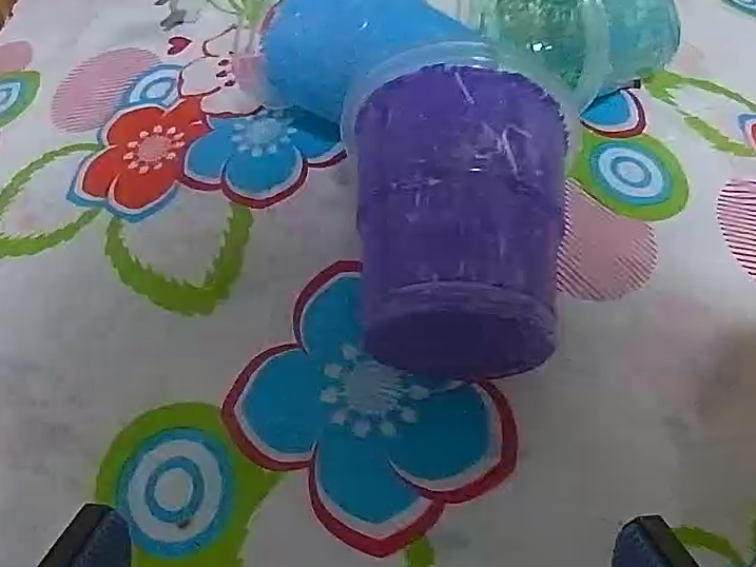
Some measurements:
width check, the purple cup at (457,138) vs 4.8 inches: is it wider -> No
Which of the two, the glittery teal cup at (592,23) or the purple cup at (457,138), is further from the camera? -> The glittery teal cup
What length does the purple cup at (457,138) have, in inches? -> 3.8 inches
